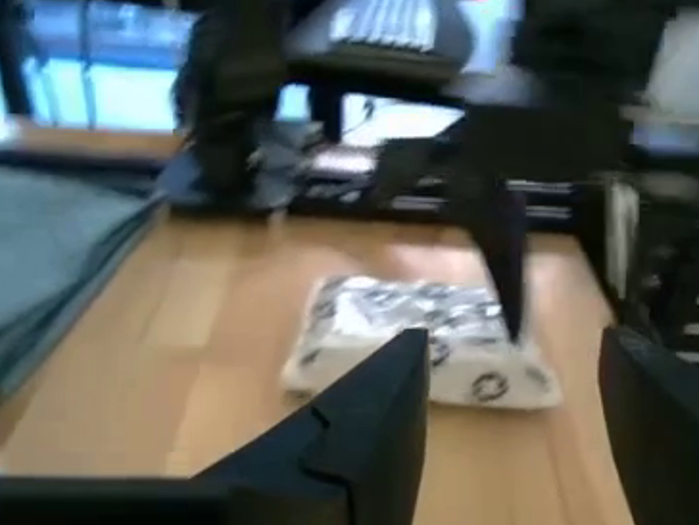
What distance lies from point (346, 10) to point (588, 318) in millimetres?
683

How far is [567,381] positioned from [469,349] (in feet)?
0.341

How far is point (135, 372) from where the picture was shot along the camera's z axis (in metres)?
0.448

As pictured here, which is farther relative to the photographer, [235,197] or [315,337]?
[235,197]

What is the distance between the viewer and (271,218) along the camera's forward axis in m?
0.617

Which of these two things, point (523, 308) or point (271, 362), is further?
point (271, 362)

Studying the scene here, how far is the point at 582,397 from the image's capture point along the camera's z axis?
0.443 metres

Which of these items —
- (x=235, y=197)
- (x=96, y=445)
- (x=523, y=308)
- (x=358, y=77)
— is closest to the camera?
(x=523, y=308)

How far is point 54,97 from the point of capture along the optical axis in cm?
269.5

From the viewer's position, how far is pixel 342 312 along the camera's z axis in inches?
17.34

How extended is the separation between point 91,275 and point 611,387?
0.484 metres

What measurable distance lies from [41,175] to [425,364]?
25.44 inches

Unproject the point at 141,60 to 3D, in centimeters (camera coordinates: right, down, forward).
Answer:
(-103.1, -101.6, 327.1)

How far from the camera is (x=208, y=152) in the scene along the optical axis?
60.4cm

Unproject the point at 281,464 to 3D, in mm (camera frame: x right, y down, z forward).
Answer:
(-6, 20, 63)

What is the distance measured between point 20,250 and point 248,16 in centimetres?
25.5

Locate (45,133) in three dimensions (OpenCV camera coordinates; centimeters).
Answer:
(-33.1, -14.2, 73.2)

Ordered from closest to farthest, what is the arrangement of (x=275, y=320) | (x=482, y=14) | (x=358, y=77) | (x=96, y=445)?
(x=96, y=445) < (x=275, y=320) < (x=358, y=77) < (x=482, y=14)

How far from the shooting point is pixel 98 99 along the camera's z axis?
2949 millimetres

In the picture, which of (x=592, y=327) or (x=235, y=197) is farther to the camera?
(x=235, y=197)

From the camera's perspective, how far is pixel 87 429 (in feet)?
1.337

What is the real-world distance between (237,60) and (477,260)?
277mm

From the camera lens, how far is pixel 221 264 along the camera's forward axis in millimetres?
558
